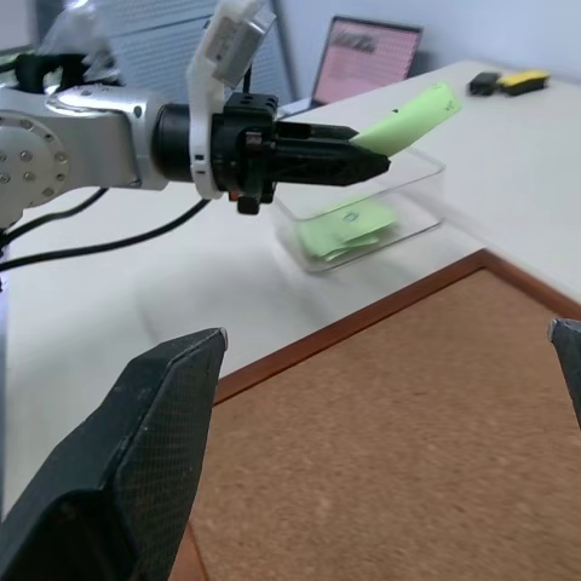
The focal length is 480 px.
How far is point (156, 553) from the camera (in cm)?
6.6
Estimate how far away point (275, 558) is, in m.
0.219
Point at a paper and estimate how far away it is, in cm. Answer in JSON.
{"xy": [429, 109], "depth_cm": 28.1}
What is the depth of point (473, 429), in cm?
26.0
